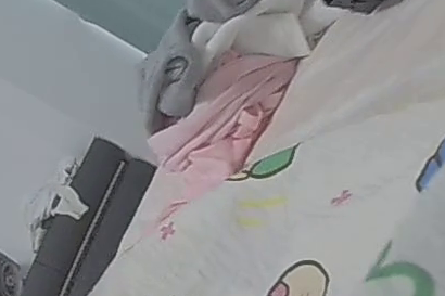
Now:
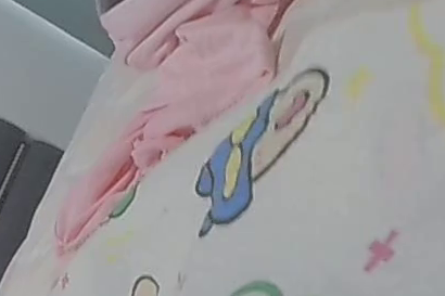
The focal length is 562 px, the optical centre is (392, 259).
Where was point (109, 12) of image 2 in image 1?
[150, 135]
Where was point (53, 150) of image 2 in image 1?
[148, 167]
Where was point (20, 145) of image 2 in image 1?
[120, 163]
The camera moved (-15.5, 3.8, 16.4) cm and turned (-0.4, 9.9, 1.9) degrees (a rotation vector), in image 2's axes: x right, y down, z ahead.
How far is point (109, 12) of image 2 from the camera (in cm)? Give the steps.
In image 1: (150, 135)
Lens distortion: too large to triangulate
Depth by eye ≈ 31.8 cm
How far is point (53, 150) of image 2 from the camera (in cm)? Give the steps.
In image 1: (148, 167)
Lens distortion: too large to triangulate
Depth by eye ≈ 197.2 cm
